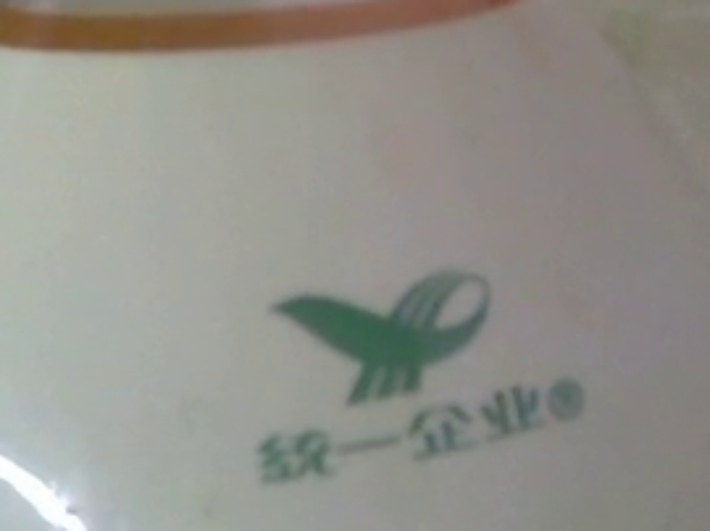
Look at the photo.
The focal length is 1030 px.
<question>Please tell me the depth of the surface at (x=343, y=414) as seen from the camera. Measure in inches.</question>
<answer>1.9 inches or so.</answer>
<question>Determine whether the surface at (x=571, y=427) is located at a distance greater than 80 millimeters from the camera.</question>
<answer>No.</answer>
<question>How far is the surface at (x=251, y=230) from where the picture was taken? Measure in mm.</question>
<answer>Maybe 51 millimeters.</answer>
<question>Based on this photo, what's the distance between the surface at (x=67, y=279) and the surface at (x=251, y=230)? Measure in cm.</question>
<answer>Straight line: 1.0 centimeters.</answer>
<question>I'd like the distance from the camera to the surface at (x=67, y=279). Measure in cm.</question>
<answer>5.1 centimeters or so.</answer>
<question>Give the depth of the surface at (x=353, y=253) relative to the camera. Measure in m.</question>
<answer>I'd estimate 0.051 meters.</answer>
